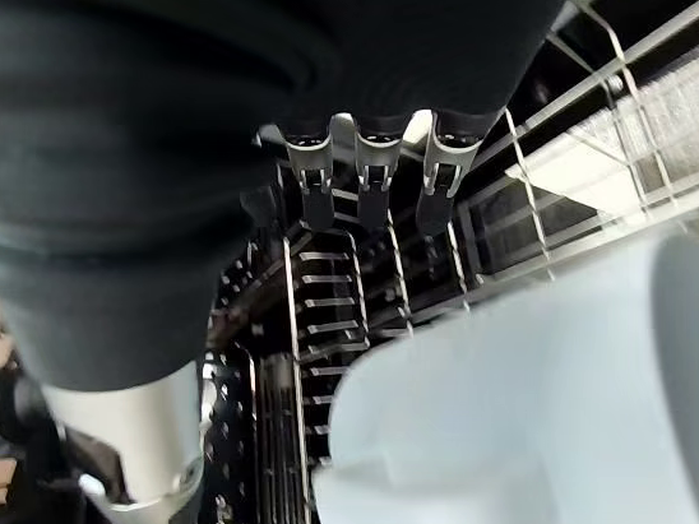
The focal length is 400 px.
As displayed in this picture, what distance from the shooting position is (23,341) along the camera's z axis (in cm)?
6.2

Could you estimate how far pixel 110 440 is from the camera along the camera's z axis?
7.0cm

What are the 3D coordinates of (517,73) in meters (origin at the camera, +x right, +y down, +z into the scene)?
(0.031, -0.034, 0.077)

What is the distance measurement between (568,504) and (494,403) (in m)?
0.025

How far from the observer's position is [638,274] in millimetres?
82

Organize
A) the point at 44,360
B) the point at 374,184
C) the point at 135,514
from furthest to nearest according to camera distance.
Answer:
1. the point at 374,184
2. the point at 135,514
3. the point at 44,360

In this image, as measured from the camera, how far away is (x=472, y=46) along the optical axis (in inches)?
2.61

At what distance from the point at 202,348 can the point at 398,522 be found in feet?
0.203

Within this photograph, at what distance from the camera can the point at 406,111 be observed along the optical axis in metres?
0.085

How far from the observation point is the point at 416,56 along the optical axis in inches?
2.61

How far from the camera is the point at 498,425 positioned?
95mm

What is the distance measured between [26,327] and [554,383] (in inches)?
3.94

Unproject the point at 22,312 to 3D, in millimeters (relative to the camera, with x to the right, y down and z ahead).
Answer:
(-48, 8, 58)

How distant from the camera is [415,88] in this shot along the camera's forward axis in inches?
2.96

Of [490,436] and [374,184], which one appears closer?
[490,436]

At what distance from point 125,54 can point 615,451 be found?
100mm

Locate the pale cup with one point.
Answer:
(555,434)

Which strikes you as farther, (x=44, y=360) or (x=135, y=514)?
(x=135, y=514)
